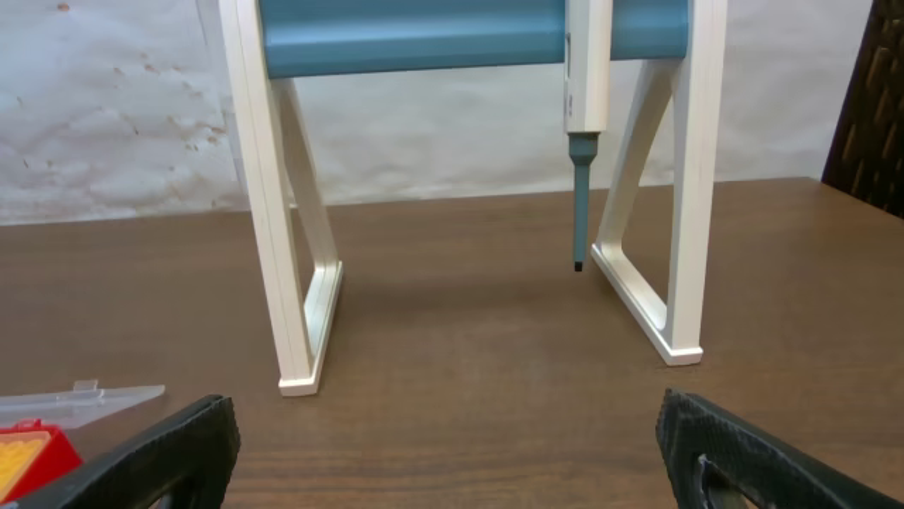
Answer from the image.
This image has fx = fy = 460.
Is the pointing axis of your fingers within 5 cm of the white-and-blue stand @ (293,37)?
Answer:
No.
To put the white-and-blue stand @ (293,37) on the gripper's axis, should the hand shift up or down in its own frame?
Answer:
up
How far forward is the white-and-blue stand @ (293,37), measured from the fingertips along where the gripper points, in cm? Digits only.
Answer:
22.8
